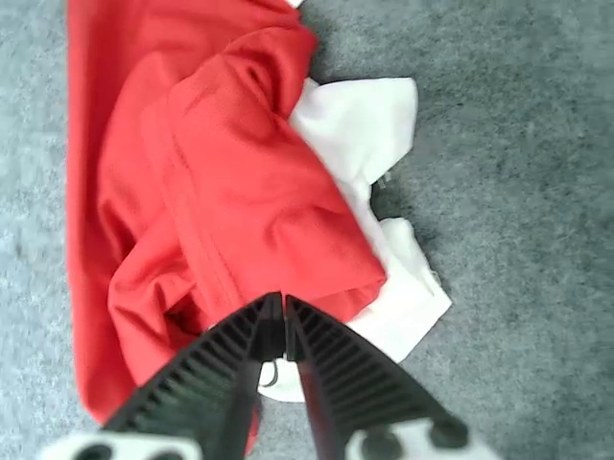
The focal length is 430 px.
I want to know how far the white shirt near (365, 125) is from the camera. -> 21.5 cm
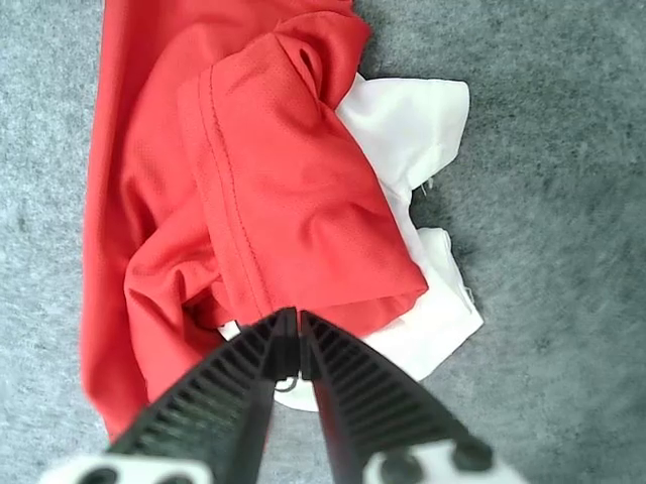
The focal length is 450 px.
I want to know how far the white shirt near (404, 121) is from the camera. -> 21.2 cm
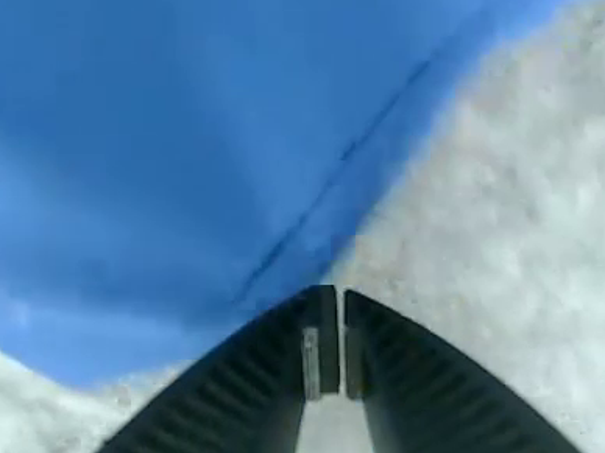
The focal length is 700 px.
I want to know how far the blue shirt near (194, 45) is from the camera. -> 12.7 cm
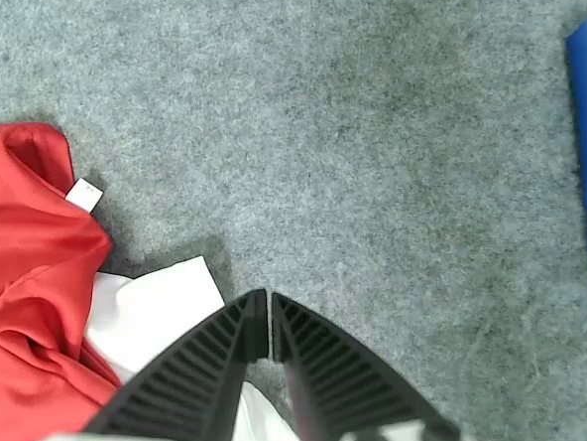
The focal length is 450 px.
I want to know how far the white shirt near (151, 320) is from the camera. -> 22.4 cm
